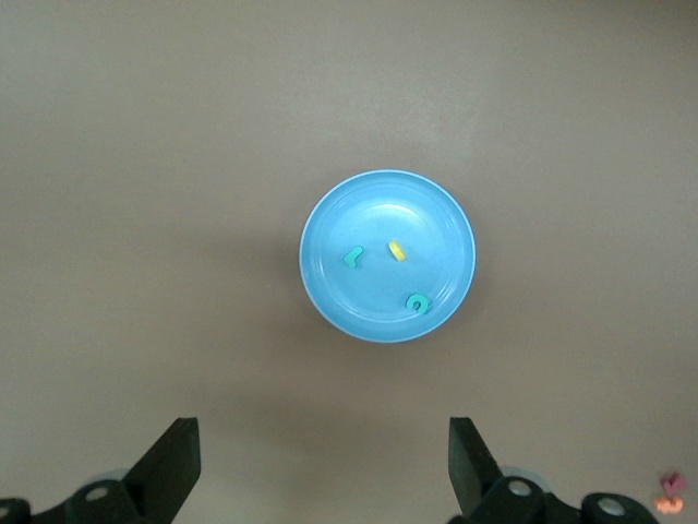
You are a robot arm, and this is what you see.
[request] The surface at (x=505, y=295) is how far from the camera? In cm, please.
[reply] 50.3
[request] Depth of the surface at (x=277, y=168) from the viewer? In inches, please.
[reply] 18.9
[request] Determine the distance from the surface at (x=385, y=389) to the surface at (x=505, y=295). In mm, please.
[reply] 188
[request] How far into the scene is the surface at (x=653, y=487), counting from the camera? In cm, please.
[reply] 54.3
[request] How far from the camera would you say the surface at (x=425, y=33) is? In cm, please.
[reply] 44.3
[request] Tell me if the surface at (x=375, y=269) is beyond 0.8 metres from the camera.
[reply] No.
